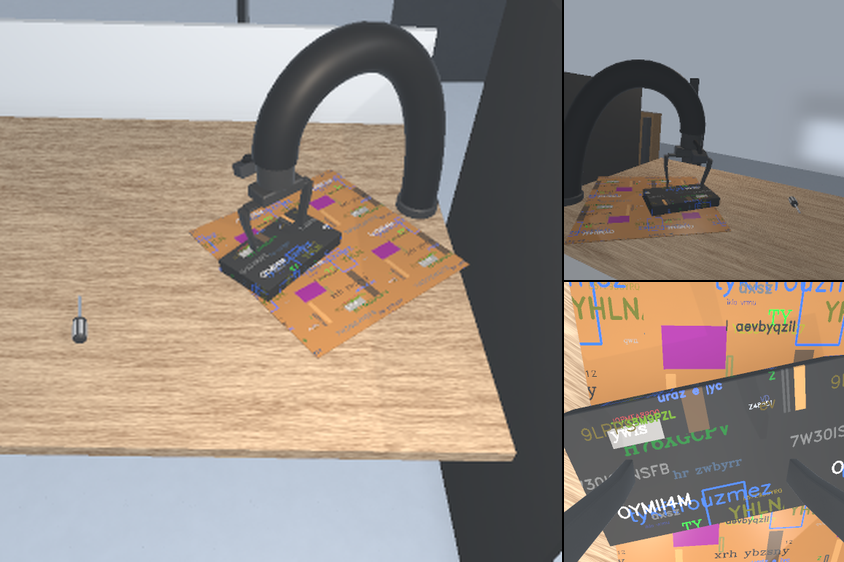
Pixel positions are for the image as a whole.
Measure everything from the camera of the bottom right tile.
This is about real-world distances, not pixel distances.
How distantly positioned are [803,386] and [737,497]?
0.10 metres

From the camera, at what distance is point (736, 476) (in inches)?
6.11

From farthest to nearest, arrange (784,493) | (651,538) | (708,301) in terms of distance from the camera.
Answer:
(651,538) → (784,493) → (708,301)

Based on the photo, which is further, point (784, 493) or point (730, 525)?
point (730, 525)

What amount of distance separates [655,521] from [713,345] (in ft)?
0.53

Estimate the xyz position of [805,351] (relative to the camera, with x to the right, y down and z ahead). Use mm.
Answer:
(86, -60, 160)

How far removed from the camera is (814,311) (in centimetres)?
15.2

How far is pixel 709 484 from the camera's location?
0.15 metres

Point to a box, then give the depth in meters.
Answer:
(715, 445), 0.145 meters

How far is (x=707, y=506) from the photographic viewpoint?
16.2 cm

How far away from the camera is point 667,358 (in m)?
0.15

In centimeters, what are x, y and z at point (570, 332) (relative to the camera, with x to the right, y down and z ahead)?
(-10.5, -7.0, 14.0)

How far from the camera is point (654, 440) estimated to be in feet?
0.46

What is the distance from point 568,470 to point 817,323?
26.0cm

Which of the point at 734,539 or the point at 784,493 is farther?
the point at 734,539

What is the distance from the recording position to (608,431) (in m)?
0.13

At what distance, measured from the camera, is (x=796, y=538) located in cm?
22.4

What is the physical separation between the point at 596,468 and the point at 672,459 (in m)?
0.06
